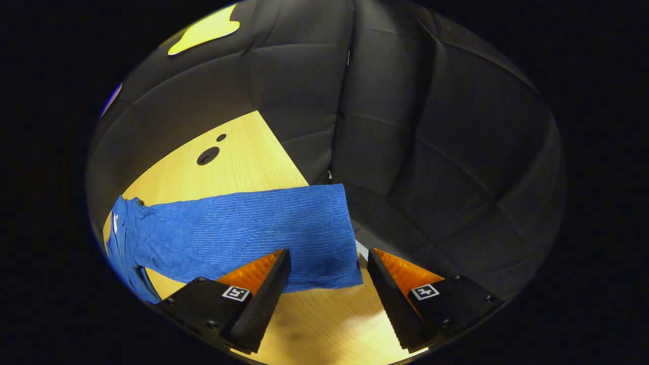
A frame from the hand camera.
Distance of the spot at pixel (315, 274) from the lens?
That's 12.8 centimetres.

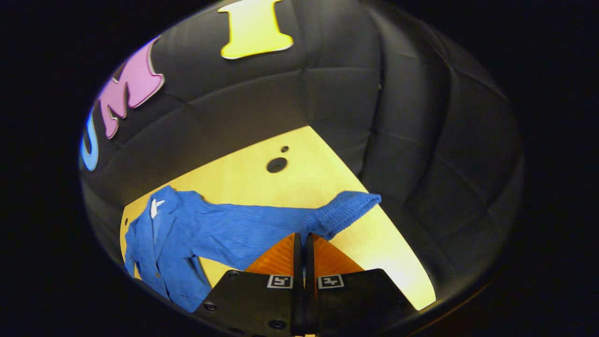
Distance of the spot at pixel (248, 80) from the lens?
That's 28.6 centimetres.

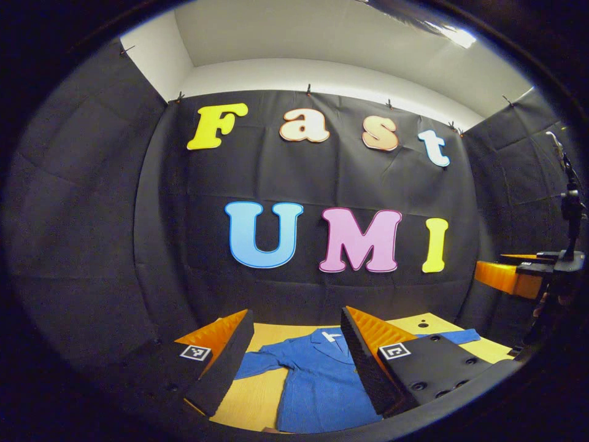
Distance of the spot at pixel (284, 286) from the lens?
That's 81.8 centimetres.

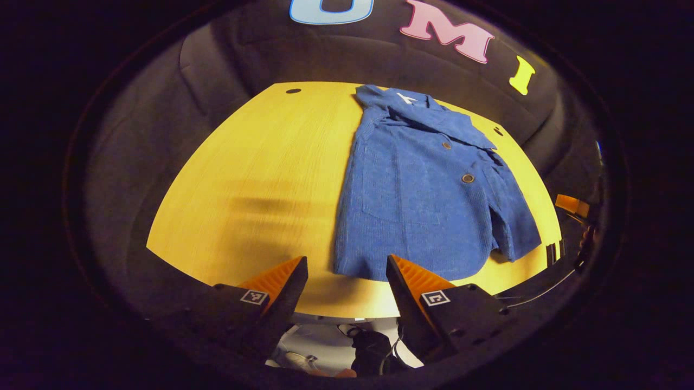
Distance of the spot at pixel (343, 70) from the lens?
That's 48.2 centimetres.

